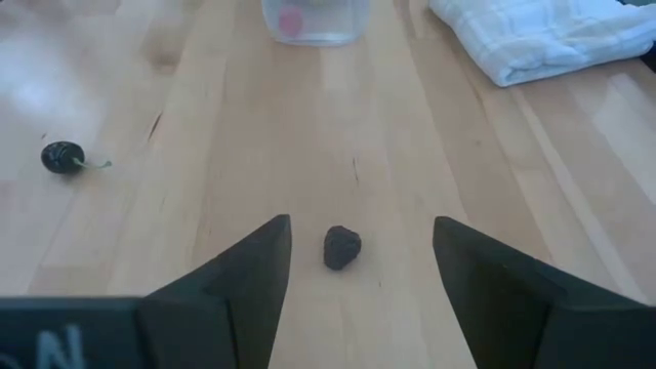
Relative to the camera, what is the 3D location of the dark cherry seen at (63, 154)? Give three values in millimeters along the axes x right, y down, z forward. (-191, -22, 238)
